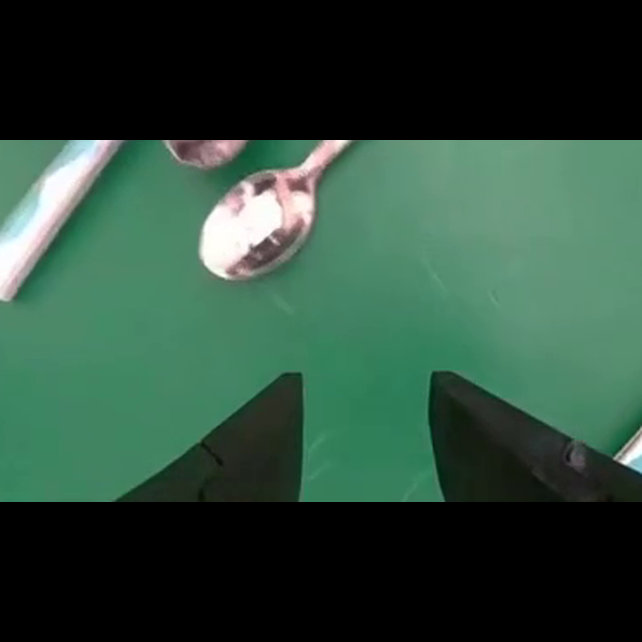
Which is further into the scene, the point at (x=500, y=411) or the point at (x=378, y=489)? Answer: the point at (x=378, y=489)
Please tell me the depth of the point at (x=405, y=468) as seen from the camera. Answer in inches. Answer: 7.3 in
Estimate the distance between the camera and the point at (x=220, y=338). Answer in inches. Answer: 7.8 in
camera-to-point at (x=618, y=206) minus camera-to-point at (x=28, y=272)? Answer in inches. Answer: -1.5 in
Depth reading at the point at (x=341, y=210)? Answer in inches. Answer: 7.4 in
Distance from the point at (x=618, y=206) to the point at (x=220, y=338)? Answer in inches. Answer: 5.3 in
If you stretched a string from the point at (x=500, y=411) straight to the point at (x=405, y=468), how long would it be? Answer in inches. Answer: 4.1 in
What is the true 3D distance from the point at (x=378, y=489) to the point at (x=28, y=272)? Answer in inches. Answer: 6.0 in
